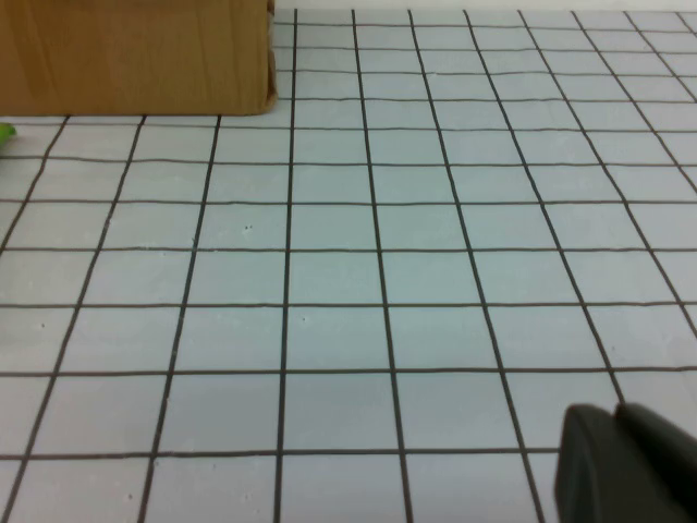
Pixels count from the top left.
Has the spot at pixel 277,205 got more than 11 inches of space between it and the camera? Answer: Yes
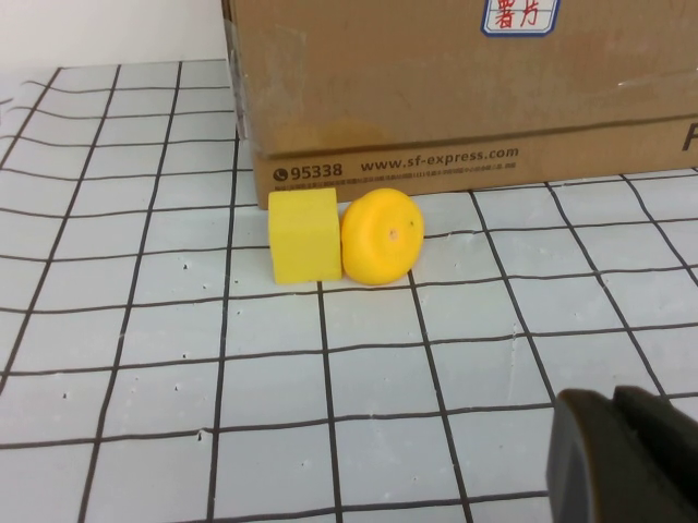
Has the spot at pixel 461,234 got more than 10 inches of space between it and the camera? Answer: Yes
